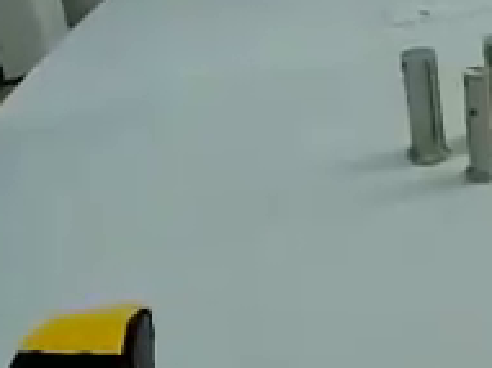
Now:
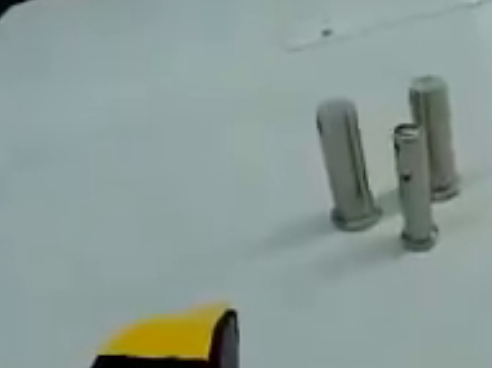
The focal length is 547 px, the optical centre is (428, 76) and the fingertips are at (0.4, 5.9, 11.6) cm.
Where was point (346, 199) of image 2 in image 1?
[422, 137]
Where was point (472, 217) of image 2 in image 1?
out of view
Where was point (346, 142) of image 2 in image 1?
[425, 85]
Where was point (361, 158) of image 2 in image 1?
[438, 101]
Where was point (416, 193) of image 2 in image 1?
[480, 130]
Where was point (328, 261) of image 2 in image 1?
[400, 188]
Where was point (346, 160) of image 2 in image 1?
[424, 101]
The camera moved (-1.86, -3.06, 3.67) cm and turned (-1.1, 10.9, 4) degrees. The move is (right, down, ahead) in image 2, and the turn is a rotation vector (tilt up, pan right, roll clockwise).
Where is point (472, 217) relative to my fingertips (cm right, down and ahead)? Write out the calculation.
Match in image 1: out of view, so can't triangulate
Depth ~ 26.8 cm
Right of the camera ~ 2.2 cm
Down from the camera ~ 7.1 cm
Offset = (right, down, depth) - fingertips = (2.2, 7.1, 26.8) - (0.4, 5.9, 11.6) = (1.8, 1.2, 15.2) cm
Would closing now pinch that exact spot? no
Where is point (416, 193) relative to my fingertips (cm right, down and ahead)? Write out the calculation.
Match in image 1: (480, 130)
Lens distortion: small
Without the rotation = (480, 130) rotated by (1.1, -10.9, -4) degrees = (379, 119)
Parallax in y = 119 - 193 = -74 px
Pixels from centre = 119 - 76 = 43 px
Depth = (focal length * move down - pixels from centre * move ahead) / parallax = (547 * (-3.06) - 43 * 3.67) / (-74) = (-1673.82 - 157.81) / (-74) = -1831.63 / (-74) = 24.8 cm
Right of the camera = (x - centre x) * depth / focal length = (416 - 428) * 24.8 / 547 = -0.5 cm
Down from the camera = (y - centre y) * depth / focal length = (193 - 76) * 24.8 / 547 = 5.3 cm
Offset = (right, down, depth) - fingertips = (-0.5, 5.3, 24.8) - (0.4, 5.9, 11.6) = (-0.9, -0.6, 13.2) cm
Would closing now pinch that exact spot? no
